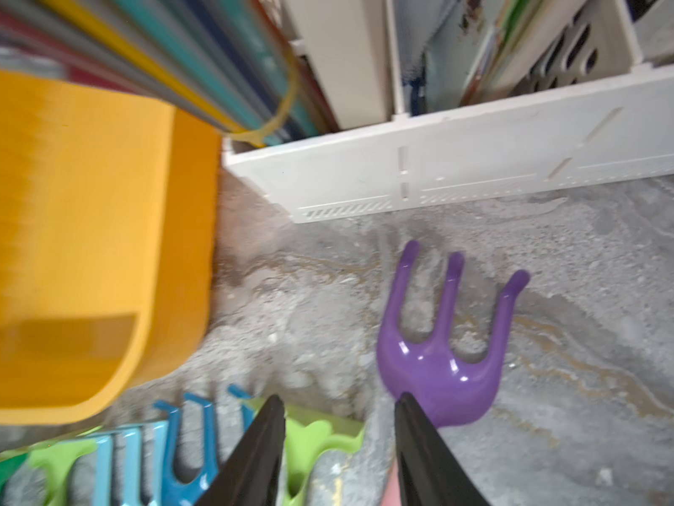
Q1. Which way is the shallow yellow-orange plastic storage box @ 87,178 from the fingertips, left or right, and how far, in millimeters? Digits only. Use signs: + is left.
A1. 253

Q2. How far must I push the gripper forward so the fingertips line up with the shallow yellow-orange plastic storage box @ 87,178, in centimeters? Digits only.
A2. 21.4

